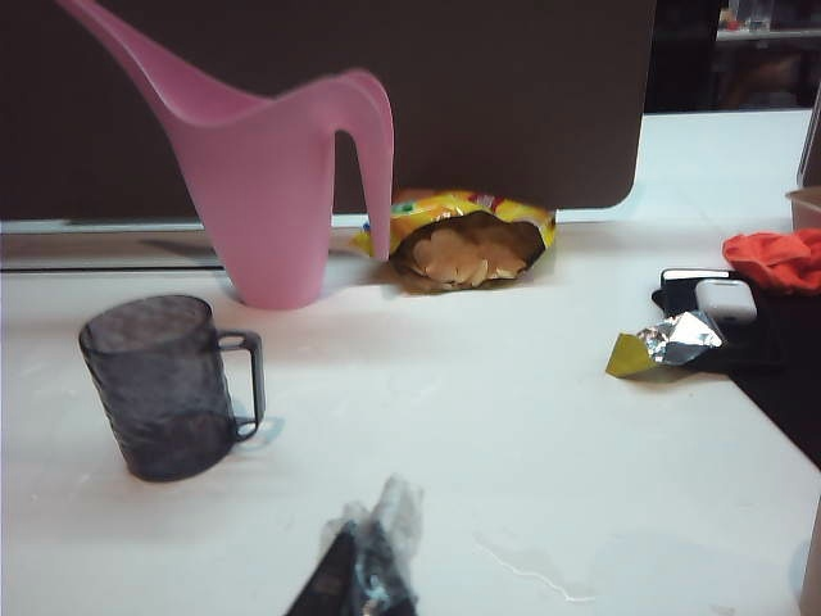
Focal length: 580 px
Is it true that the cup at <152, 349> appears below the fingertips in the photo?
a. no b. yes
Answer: a
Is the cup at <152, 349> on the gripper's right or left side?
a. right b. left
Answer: b
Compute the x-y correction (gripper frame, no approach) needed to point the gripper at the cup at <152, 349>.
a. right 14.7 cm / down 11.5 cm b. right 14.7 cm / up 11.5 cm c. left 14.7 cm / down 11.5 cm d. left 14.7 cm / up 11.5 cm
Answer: c
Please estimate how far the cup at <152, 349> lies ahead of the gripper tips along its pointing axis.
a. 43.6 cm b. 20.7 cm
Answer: b
